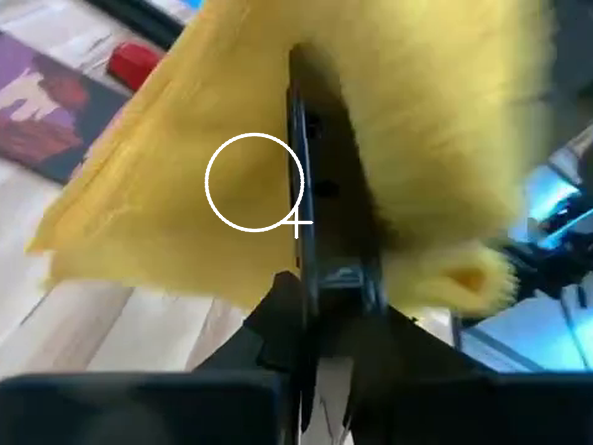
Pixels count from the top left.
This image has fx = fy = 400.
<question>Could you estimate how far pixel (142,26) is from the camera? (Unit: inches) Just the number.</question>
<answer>24.8</answer>
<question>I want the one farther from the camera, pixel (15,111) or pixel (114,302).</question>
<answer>pixel (15,111)</answer>
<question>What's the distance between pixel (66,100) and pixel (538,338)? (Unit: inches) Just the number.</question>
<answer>104.3</answer>
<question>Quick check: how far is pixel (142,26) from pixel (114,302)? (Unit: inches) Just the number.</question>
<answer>19.0</answer>
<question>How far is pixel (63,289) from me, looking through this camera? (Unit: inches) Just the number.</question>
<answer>13.1</answer>
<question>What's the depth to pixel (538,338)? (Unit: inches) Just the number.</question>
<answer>92.2</answer>
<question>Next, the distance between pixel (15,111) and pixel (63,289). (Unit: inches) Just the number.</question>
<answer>8.3</answer>
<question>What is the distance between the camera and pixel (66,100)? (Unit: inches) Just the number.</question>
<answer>17.7</answer>
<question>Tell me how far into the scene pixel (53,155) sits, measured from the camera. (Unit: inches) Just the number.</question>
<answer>15.8</answer>
